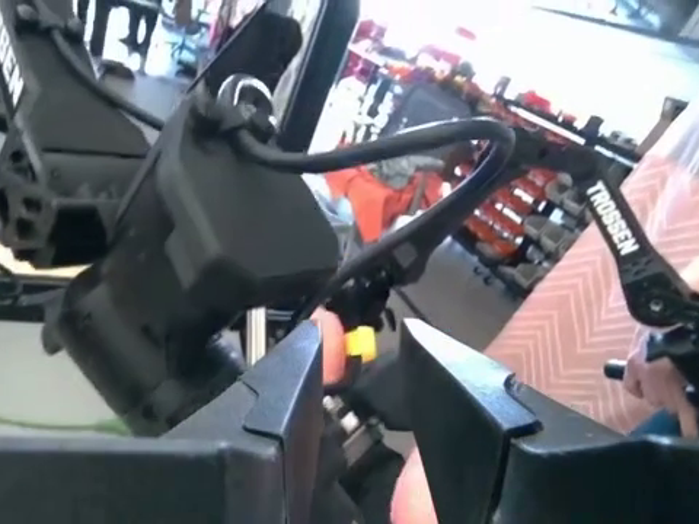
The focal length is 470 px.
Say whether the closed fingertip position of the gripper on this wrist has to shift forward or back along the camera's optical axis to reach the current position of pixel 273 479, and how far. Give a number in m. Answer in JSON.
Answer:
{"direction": "back", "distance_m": 0.059}

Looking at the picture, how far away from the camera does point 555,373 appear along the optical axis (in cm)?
196.1

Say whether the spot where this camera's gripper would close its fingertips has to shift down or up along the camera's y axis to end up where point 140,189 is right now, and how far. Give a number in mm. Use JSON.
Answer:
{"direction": "up", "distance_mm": 47}

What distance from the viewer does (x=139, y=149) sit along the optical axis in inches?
9.09

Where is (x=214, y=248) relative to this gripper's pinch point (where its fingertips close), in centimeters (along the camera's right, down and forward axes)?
(-4.3, -2.4, 2.9)

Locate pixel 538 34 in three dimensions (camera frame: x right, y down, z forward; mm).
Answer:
(1661, -2019, 4286)

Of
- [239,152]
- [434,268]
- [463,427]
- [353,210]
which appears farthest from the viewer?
[434,268]

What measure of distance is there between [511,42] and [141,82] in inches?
152.38

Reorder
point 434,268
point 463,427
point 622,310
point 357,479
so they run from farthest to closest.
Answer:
point 434,268 → point 622,310 → point 357,479 → point 463,427

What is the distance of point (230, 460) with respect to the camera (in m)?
0.035

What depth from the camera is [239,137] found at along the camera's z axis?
0.164 metres

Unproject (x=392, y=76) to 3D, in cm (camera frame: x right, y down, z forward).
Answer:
(33.5, -148.3, 380.5)

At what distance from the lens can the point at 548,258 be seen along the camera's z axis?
350.0 cm

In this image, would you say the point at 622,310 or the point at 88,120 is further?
the point at 622,310

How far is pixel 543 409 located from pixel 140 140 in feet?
0.759

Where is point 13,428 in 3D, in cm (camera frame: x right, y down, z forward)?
(-31.3, 15.5, 41.4)

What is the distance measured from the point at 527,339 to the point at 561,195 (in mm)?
1758

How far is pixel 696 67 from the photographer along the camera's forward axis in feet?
13.089

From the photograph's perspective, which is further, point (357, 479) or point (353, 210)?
point (353, 210)

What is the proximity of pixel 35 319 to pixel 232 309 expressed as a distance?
0.490m

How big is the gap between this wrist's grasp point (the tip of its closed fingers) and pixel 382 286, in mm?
674

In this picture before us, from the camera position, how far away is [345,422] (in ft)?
0.686

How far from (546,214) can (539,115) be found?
76.0 cm

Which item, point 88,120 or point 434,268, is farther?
point 434,268

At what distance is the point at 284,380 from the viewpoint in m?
0.073

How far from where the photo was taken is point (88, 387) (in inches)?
18.94

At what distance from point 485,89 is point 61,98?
13.573 feet
